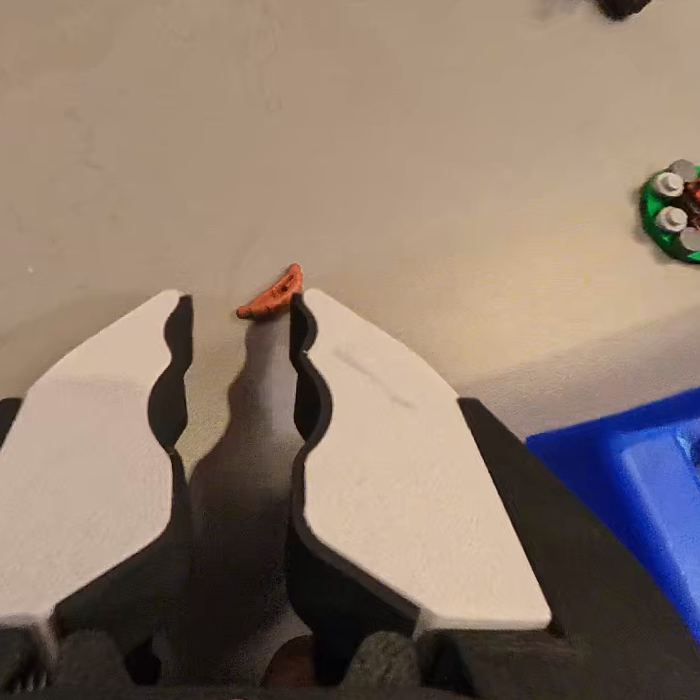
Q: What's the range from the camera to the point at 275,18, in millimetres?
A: 176 mm.
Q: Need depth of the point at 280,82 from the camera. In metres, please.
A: 0.171 m from the camera.
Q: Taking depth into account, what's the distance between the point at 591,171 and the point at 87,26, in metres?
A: I'd say 0.160 m.
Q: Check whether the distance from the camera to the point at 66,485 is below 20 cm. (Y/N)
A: Y.
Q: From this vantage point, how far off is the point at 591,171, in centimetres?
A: The camera is 19.6 cm from the point at 591,171.
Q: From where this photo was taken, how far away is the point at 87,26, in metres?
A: Roughly 0.157 m.
